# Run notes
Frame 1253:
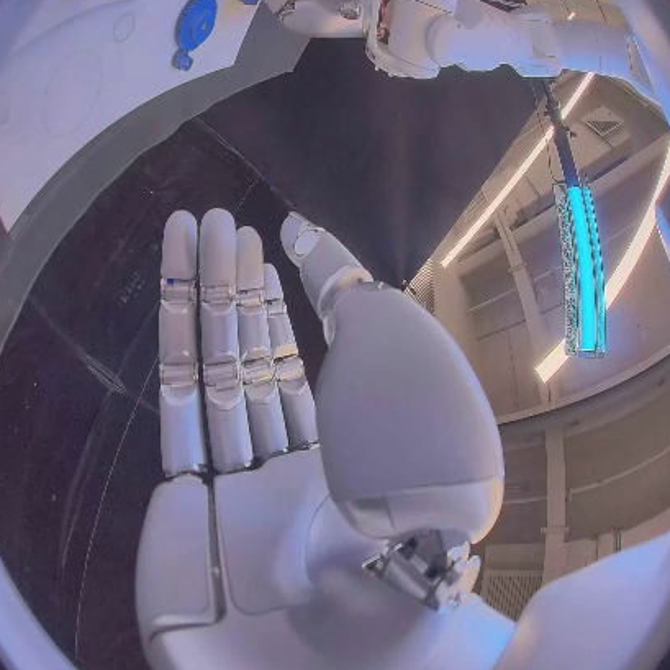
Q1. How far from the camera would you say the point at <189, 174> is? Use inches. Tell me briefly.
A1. Approximately 26.7 in.

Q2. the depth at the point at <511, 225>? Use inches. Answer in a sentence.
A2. It's 92.4 in away.

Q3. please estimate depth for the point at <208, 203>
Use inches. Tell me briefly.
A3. Around 28.5 in.

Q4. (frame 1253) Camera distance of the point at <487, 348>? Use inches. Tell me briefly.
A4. Approximately 88.8 in.

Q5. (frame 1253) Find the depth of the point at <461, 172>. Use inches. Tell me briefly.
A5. Somewhere near 38.6 in.

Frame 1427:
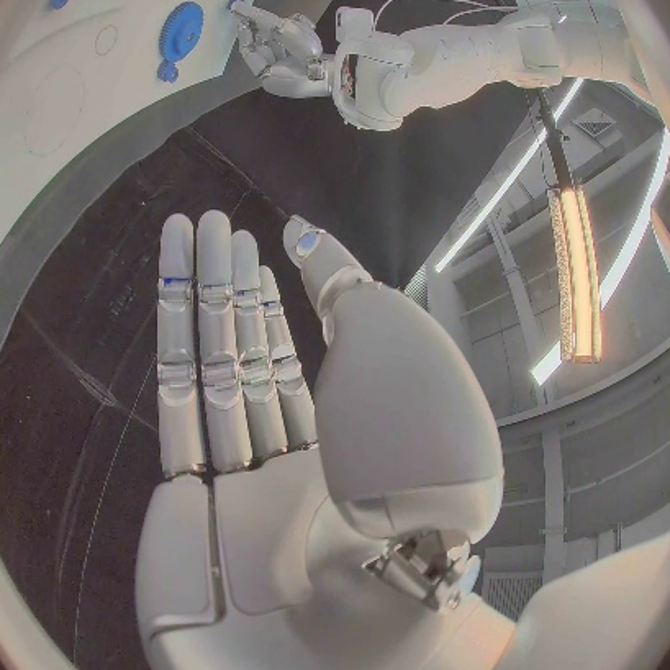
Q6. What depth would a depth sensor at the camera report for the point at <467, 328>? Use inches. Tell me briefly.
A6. 99.3 in.

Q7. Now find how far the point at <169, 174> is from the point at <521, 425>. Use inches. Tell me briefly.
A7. approx 99.4 in

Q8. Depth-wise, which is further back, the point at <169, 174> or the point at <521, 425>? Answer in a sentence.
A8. I think the point at <521, 425>.

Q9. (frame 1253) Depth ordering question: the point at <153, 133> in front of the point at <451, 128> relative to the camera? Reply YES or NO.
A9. YES.

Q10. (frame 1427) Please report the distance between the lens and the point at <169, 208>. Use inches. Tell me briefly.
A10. Roughly 25.0 in.

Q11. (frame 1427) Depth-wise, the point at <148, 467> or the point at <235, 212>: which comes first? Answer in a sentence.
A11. The nearer one is the point at <148, 467>.

